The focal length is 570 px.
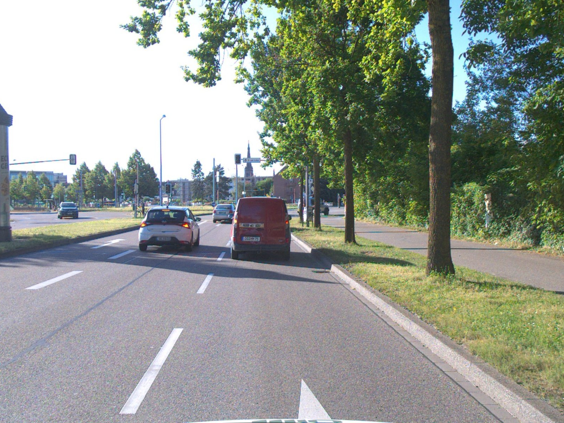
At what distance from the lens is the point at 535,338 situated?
236 inches

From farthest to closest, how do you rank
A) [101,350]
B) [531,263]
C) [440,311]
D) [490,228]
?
[490,228] → [531,263] → [440,311] → [101,350]

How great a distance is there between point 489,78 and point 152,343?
1342cm

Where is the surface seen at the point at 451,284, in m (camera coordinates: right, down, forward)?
(2.96, 1.22, 10.03)

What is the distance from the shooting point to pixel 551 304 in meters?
8.30

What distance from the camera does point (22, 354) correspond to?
19.4ft

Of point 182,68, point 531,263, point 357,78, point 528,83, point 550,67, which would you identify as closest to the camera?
point 182,68

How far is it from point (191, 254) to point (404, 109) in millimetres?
7884

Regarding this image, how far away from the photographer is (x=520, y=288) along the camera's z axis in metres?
9.83

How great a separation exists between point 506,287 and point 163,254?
10932 millimetres

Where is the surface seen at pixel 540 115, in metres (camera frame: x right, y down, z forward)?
(6.84, -2.42, 15.22)

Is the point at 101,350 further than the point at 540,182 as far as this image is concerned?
No

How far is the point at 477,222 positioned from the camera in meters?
21.3

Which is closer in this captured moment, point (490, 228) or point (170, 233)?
point (170, 233)

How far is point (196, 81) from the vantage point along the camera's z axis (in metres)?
13.0

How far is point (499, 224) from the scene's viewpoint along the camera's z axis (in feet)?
64.3

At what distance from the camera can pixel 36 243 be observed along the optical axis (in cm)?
1879

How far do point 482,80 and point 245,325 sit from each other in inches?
471

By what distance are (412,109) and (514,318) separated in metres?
11.5

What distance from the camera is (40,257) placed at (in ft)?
53.3

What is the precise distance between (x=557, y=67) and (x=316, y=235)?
1403 cm

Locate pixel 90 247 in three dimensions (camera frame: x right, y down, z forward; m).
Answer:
(-6.90, 1.23, 20.32)

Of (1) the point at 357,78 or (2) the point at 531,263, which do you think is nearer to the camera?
(2) the point at 531,263
